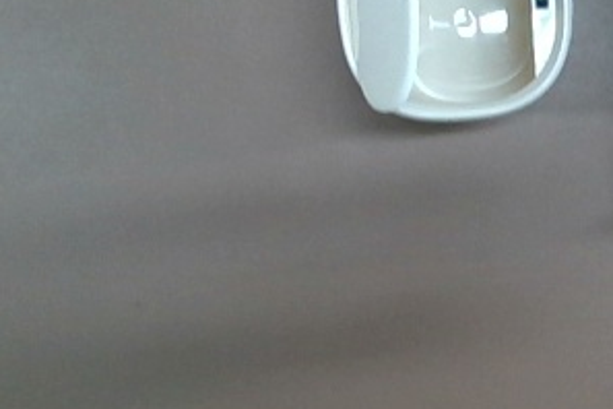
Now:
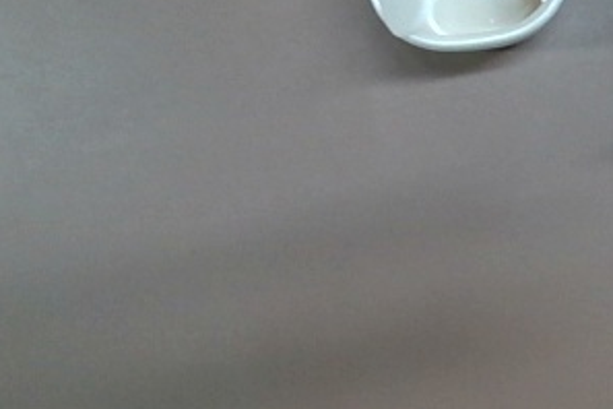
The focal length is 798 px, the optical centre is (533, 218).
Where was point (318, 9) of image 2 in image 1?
[291, 52]
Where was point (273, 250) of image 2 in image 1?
[225, 308]
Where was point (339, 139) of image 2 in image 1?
[305, 193]
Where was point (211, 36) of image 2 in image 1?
[172, 73]
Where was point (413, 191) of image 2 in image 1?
[382, 253]
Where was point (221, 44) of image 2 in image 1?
[182, 82]
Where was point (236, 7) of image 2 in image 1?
[201, 44]
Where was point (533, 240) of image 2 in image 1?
[507, 314]
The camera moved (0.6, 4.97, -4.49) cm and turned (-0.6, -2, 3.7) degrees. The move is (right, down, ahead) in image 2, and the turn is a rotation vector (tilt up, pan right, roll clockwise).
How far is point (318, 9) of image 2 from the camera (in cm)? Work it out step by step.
Match in image 1: (291, 52)
Lens distortion: small
With the camera's turn undone = (291, 52) rotated by (0.6, 2, -3.7) degrees = (310, 60)
Disparity in y = 60 − 9 = 51 px
Pixels from centre = 60 − 218 = -158 px
Depth = (focal length × move down − pixels from centre × move ahead) ÷ disparity = (798 × 4.97 − (-158) × (-4.49)) ÷ 51 = (3966.06 − 709.42) ÷ 51 = 3256.64 ÷ 51 = 63.9 cm
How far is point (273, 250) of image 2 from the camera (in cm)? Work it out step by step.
Match in image 1: (225, 308)
Lens distortion: small
With the camera's turn undone = (225, 308) rotated by (0.6, 2, -3.7) degrees = (263, 317)
Disparity in y = 317 − 250 = 67 px
Pixels from centre = 317 − 218 = 99 px
Depth = (focal length × move down − pixels from centre × move ahead) ÷ disparity = (798 × 4.97 − 99 × (-4.49)) ÷ 67 = (3966.06 − (-444.51)) ÷ 67 = 4410.57 ÷ 67 = 65.8 cm
